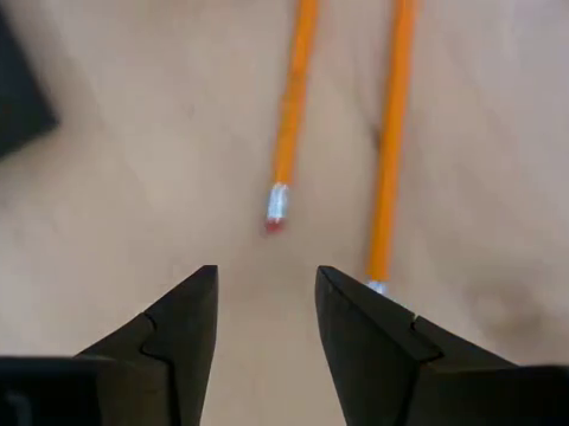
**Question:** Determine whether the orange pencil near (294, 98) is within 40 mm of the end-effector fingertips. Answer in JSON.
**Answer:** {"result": false}

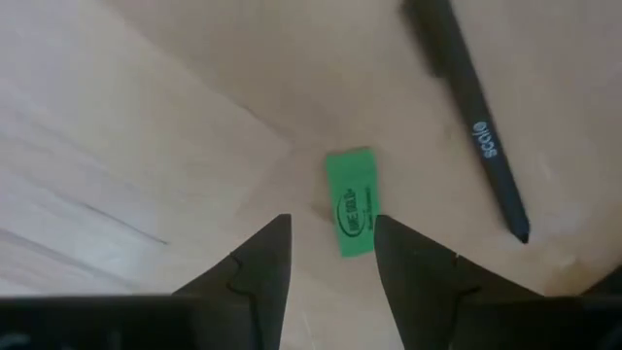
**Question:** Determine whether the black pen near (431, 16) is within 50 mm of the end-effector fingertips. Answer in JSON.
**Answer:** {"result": false}

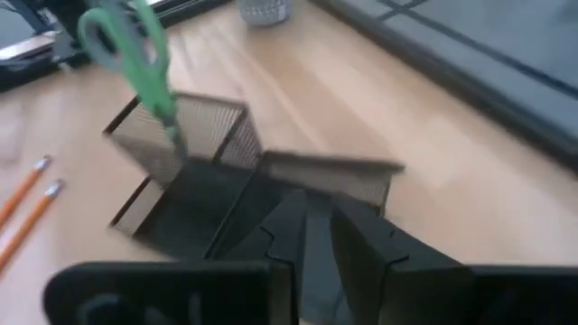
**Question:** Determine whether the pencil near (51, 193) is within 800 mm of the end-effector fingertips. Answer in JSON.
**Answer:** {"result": true}

